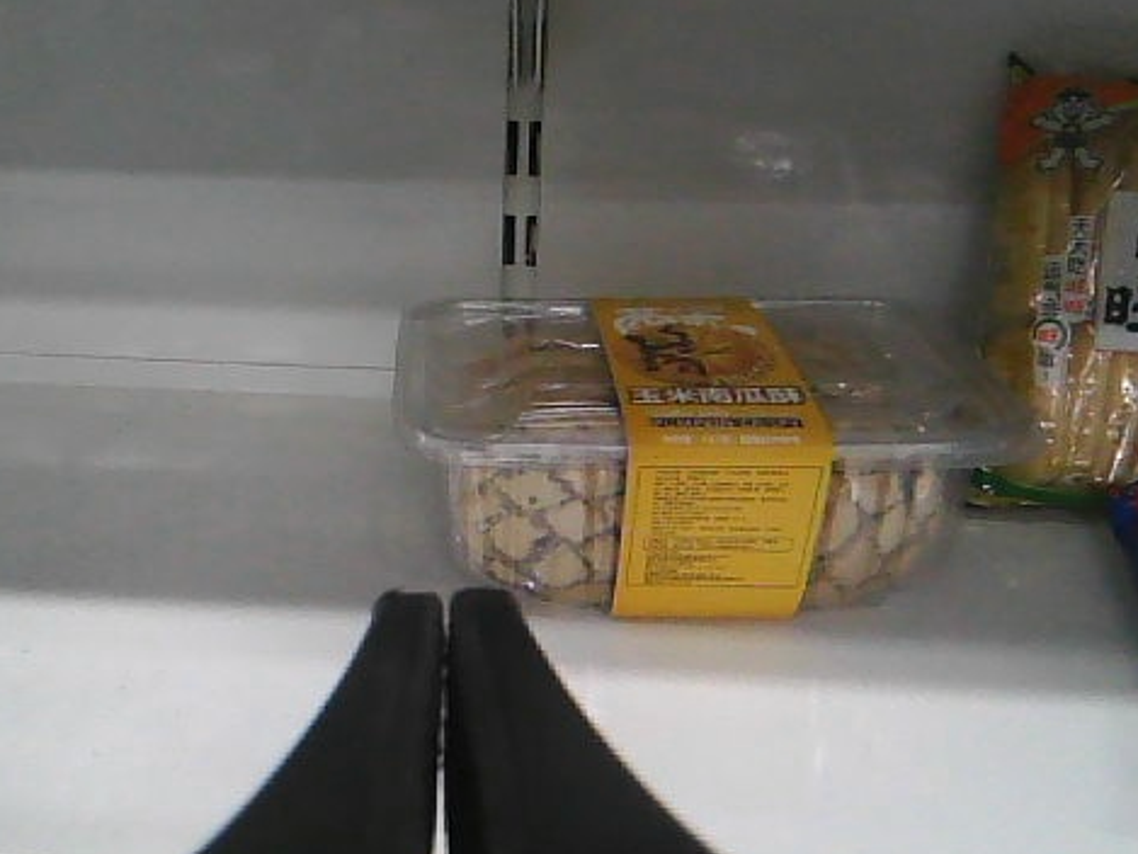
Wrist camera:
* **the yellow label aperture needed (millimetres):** 72
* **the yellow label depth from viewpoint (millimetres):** 427
